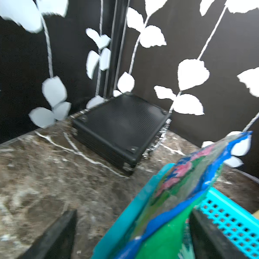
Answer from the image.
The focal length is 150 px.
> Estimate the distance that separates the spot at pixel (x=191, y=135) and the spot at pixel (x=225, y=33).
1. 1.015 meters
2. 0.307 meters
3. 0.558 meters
2.
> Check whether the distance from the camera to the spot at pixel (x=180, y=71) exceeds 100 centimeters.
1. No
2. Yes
1.
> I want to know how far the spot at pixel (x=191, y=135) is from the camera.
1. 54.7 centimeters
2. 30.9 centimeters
1.
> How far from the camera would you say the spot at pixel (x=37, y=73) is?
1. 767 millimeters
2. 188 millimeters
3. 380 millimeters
3.
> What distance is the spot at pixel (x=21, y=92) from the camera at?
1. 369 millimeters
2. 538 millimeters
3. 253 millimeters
1.
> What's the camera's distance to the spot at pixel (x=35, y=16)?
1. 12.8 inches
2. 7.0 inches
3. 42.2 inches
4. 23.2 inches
1.
